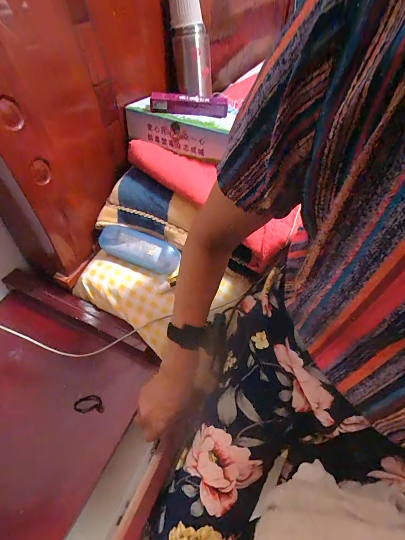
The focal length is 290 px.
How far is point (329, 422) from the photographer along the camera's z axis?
35.9cm

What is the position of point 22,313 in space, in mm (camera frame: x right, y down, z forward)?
(-373, 91, 594)

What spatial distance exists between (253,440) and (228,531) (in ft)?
0.384

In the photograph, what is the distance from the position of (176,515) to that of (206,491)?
0.054 meters

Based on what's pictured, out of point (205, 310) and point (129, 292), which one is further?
point (129, 292)

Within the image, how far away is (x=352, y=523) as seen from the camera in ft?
0.848

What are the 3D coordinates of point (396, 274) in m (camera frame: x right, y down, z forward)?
(0.141, 0.004, 0.208)

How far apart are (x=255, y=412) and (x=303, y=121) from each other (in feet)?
1.151

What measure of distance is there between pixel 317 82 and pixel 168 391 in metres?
0.420

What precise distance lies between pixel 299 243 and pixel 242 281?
0.563 ft

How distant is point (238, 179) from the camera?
0.274m

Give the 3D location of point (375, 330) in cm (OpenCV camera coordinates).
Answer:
(15.1, 5.2, 24.9)

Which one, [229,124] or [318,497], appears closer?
[318,497]

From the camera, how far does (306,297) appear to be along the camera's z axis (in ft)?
1.016

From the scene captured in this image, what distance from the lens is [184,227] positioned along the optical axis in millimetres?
544

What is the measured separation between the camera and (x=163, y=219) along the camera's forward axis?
1.810 feet

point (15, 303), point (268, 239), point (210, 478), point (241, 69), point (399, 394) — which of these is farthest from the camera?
point (241, 69)

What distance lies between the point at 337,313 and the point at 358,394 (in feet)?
0.320

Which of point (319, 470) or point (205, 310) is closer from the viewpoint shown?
point (319, 470)

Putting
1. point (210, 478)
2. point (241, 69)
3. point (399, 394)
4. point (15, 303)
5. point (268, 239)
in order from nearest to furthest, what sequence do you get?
point (399, 394) < point (210, 478) < point (268, 239) < point (15, 303) < point (241, 69)

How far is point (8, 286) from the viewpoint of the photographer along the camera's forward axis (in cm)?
61.1

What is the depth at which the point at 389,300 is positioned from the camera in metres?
0.222

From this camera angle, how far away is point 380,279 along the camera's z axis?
8.67 inches
